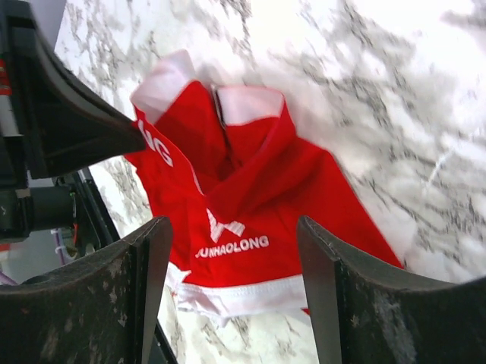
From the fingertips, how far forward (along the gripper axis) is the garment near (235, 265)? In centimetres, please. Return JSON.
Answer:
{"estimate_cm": 0.8}
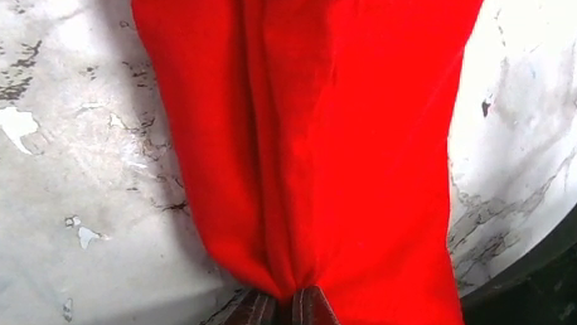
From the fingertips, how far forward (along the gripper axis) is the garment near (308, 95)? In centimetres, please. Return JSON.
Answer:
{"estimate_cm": 1.0}
